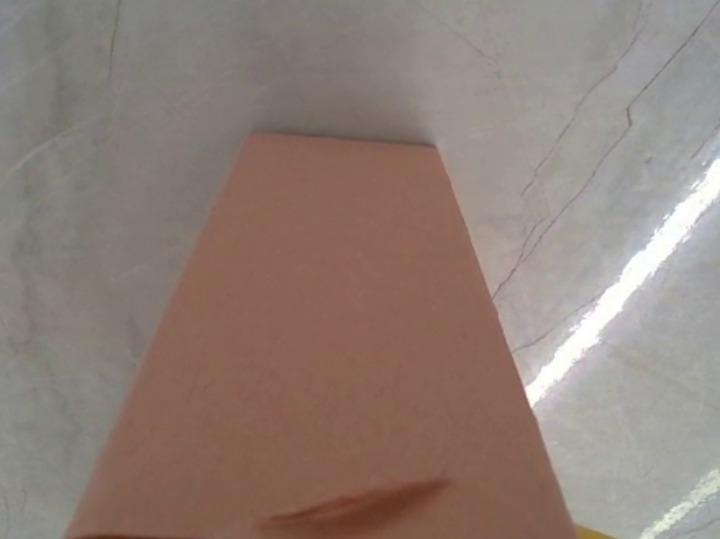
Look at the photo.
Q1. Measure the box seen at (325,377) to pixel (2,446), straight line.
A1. 0.161 m

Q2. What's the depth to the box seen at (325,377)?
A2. 0.070 m

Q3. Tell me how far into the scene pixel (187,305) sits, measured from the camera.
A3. 0.080 m

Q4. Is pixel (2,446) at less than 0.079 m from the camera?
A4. no

